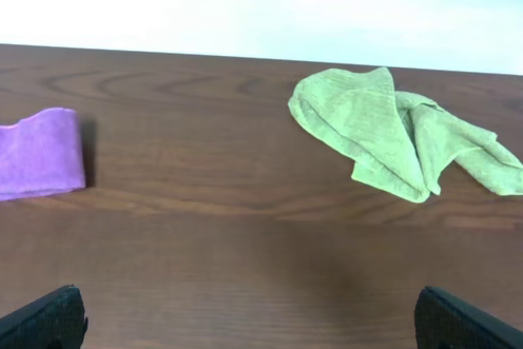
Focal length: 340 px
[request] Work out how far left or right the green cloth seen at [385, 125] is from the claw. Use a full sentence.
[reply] Seen from the wrist camera, the green cloth seen at [385, 125] is offset from the fingertips by 7.7 in to the right.
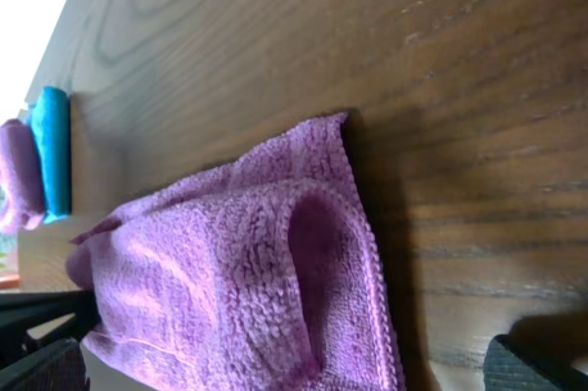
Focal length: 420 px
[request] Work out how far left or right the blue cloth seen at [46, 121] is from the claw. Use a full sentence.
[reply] Seen from the wrist camera, the blue cloth seen at [46, 121] is offset from the fingertips by 9.8 in to the left.
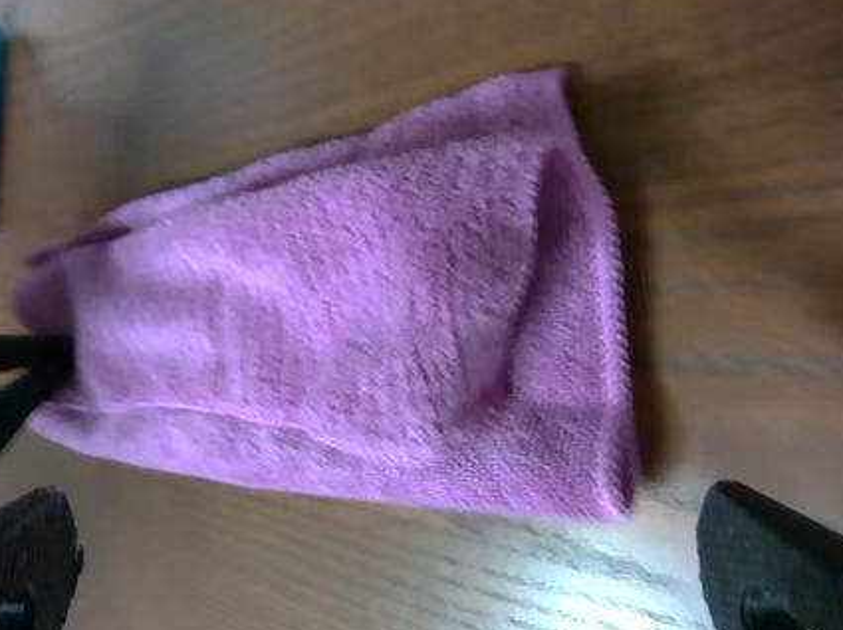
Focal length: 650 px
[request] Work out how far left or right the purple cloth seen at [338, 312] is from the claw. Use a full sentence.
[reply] Seen from the wrist camera, the purple cloth seen at [338, 312] is offset from the fingertips by 0.4 in to the left.
